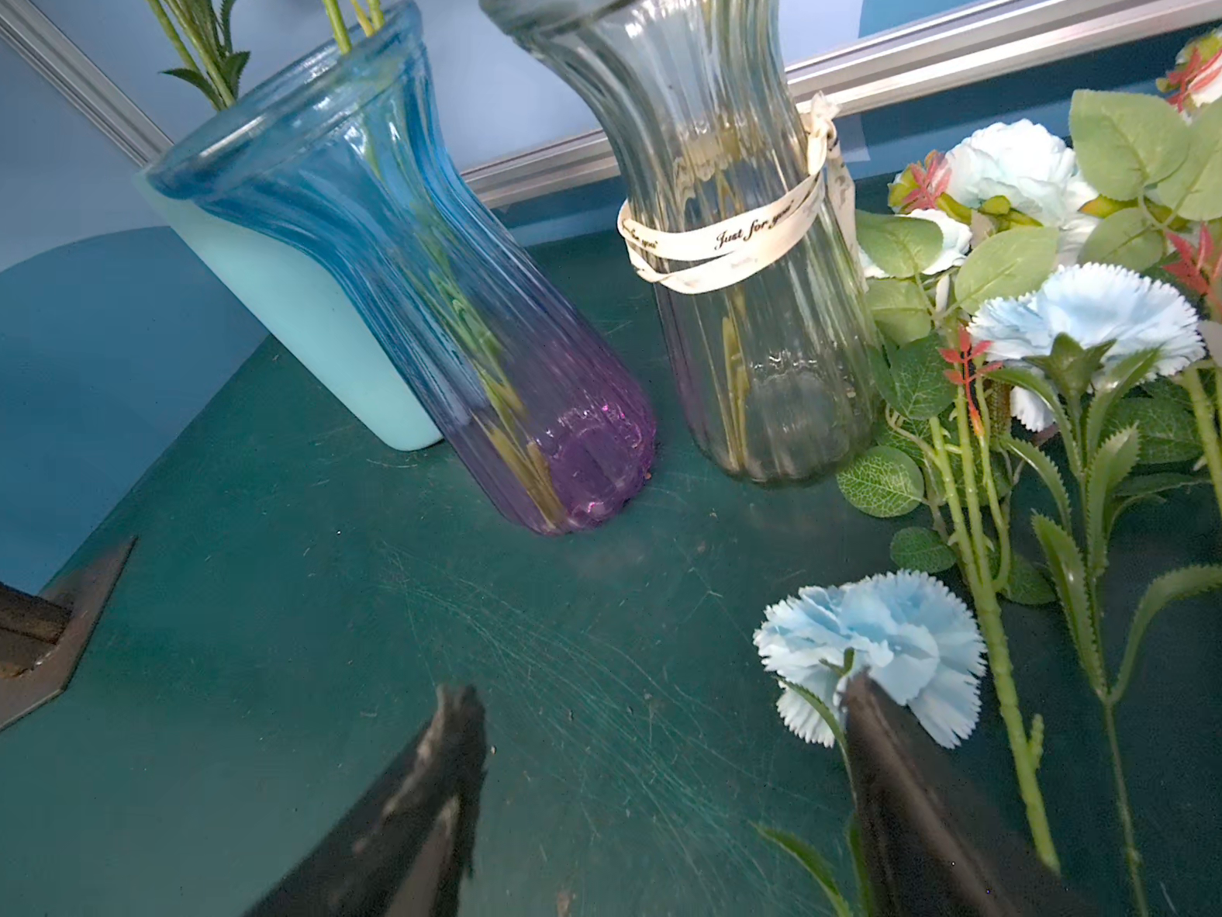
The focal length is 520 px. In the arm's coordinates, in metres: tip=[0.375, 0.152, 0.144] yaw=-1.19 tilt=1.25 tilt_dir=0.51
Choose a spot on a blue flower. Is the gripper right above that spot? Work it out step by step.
Blue flower: pixel (896, 617)
Where the gripper would land: (788, 844)
Error right in the picture: about 0.053 m
Error up in the picture: about 0.048 m
Picture right, in the arm's axes = (cos(yaw), sin(yaw)) = (cos(-1.19), sin(-1.19)) = (0.372, -0.928)
Picture up, in the arm's axes = (-sin(yaw), cos(yaw)) = (0.928, 0.372)
Move = error right * picture right + error up * picture up = 0.053 * (0.372, -0.928) + 0.048 * (0.928, 0.372) = (0.064, -0.031) m
Goal = tip + move = (0.375, 0.152) + (0.064, -0.031) = (0.439, 0.121) m
Length of the move = sqrt(0.064^2 + (-0.031)^2) = 0.071 m
Lined up (within 0.02 m)? 0.071 >= 0.02, so no
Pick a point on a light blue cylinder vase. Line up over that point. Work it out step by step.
Light blue cylinder vase: pixel (291, 294)
Where the gripper would land: (788, 844)
Error right in the picture: about -0.231 m
Error up in the picture: about 0.242 m
Picture right, in the arm's axes = (cos(yaw), sin(yaw)) = (cos(-1.19), sin(-1.19)) = (0.372, -0.928)
Picture up, in the arm's axes = (-sin(yaw), cos(yaw)) = (0.928, 0.372)
Move = error right * picture right + error up * picture up = -0.231 * (0.372, -0.928) + 0.242 * (0.928, 0.372) = (0.139, 0.304) m
Goal = tip + move = (0.375, 0.152) + (0.139, 0.304) = (0.514, 0.456) m
Length of the move = sqrt(0.139^2 + 0.304^2) = 0.334 m
Lined up already (within 0.02 m)? 0.334 >= 0.02, so no
